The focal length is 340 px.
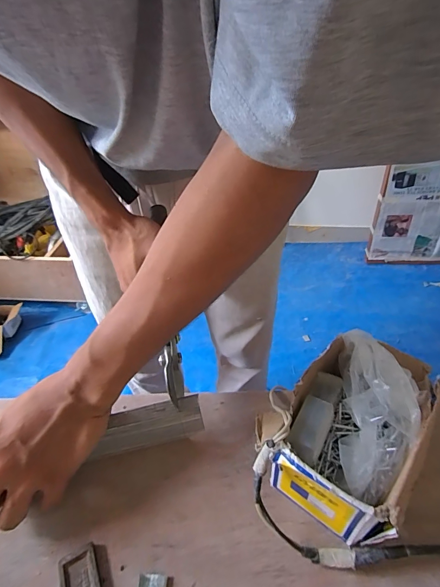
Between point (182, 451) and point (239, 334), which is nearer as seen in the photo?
point (182, 451)

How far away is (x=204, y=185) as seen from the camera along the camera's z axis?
0.20 metres

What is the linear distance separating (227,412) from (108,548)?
0.15 meters

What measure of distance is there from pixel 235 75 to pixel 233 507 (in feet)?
1.09

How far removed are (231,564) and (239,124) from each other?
12.66 inches

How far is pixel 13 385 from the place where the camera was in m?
1.30

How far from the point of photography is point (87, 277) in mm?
563

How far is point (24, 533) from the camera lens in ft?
1.04

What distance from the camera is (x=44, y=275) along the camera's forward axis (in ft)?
4.53

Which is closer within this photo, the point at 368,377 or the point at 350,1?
the point at 350,1

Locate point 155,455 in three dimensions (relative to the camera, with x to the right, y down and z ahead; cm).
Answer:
(-6.3, 16.0, 35.5)

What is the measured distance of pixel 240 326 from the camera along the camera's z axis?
0.63 meters

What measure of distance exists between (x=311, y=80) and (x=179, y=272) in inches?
5.47

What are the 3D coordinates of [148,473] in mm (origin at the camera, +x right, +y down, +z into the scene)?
(-67, 171, 342)

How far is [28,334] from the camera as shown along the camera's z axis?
1473 millimetres

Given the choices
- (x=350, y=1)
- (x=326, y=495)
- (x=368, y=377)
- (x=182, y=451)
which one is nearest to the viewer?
(x=350, y=1)

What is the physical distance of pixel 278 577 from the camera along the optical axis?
0.904 ft

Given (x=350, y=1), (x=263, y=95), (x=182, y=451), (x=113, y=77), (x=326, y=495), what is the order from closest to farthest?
(x=350, y=1)
(x=263, y=95)
(x=113, y=77)
(x=326, y=495)
(x=182, y=451)

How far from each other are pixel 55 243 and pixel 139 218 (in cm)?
119.5

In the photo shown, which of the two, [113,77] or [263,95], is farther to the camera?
[113,77]

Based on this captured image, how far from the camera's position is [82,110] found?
10.99 inches

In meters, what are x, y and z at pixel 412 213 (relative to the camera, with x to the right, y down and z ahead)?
(0.819, -0.341, 1.390)

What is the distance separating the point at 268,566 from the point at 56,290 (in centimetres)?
142.0
